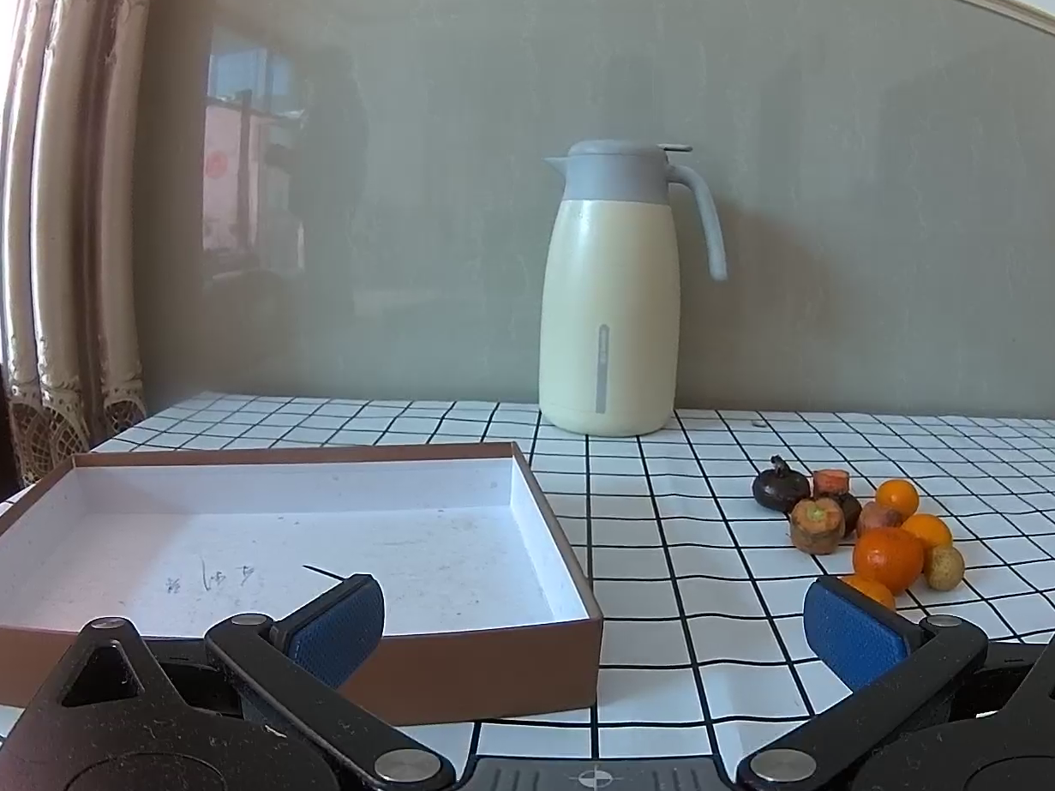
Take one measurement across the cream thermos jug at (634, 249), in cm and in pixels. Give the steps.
Physical size ≈ 27.3 cm
Endpoints: (629, 435), (638, 143)
Apparent size = √((638 - 629)² + (435 - 143)²) = 292 px
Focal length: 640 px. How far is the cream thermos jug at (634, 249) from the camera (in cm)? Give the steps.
Depth = focal length × physical size / apparent size = 640 × 27.3 / 292 = 59.8 cm
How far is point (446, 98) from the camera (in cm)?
63.8
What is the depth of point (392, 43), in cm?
61.6
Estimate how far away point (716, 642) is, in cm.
30.7
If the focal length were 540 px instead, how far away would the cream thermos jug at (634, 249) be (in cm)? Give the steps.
Depth = focal length × physical size / apparent size = 540 × 27.3 / 292 = 50.5 cm
